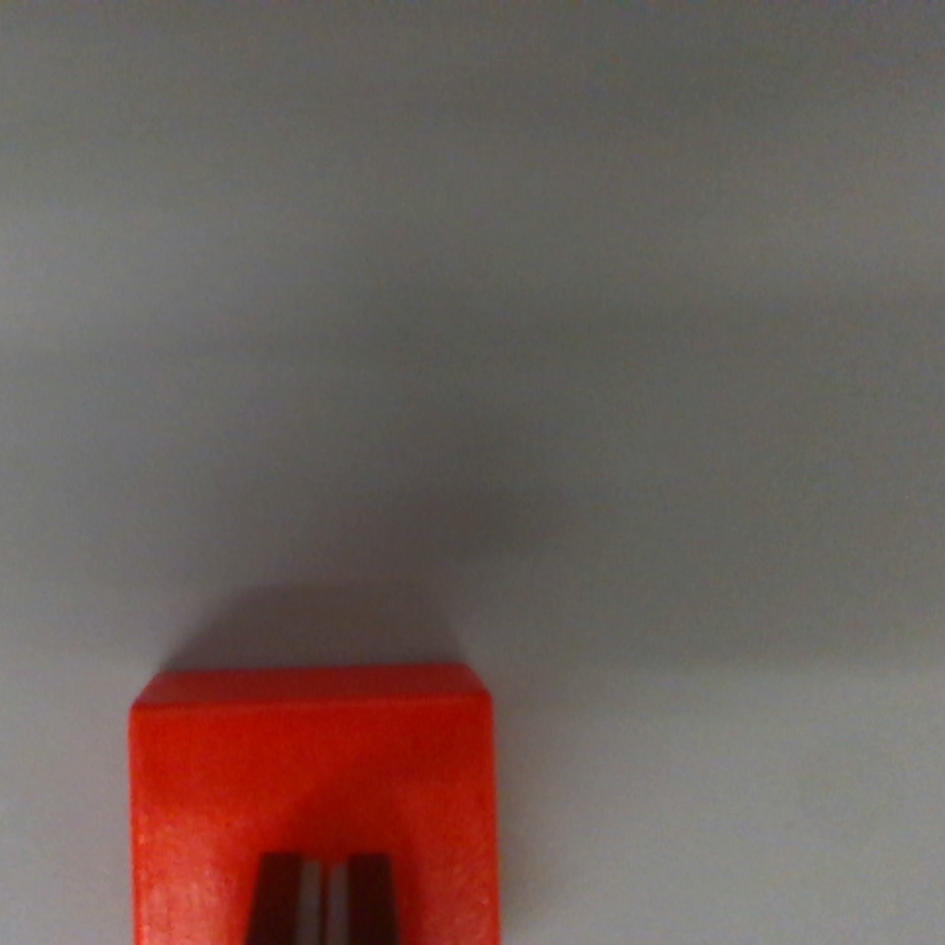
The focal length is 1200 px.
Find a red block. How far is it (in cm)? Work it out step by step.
Pixel: (327, 766)
Edge pixels: (132, 813), (494, 803)
Apparent size = √((494 − 132)² + (813 − 803)²) = 362 px
Actual size ≈ 4.4 cm
Depth = focal length × actual size / apparent size = 1200 × 4.4 / 362 = 14.6 cm
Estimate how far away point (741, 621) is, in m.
0.164
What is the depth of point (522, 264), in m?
0.160
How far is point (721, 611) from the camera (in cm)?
16.4
